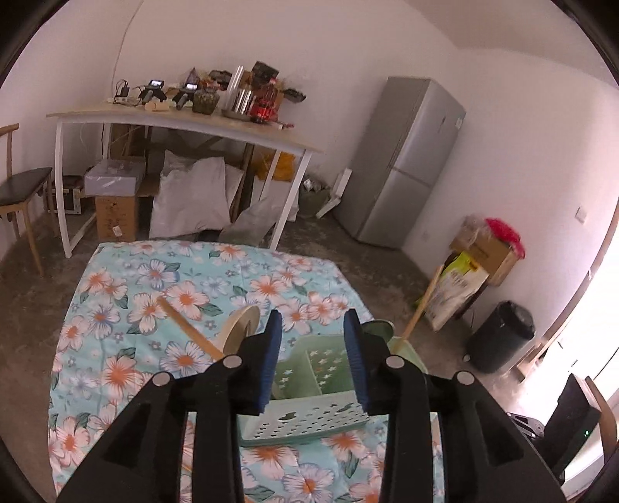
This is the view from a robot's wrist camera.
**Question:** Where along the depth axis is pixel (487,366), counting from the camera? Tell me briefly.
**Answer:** The camera is separated from pixel (487,366) by 111.1 centimetres.

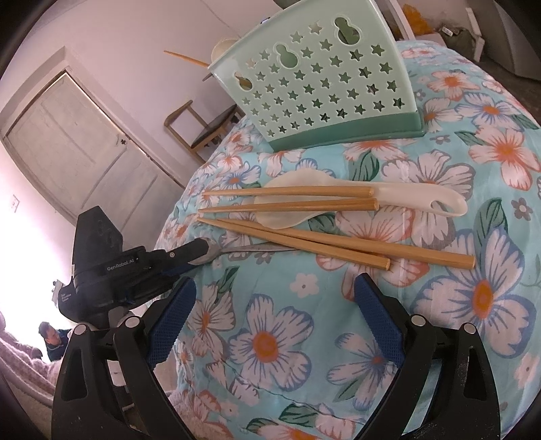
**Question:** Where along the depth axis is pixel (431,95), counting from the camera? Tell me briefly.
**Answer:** The camera is separated from pixel (431,95) by 14.1 centimetres.

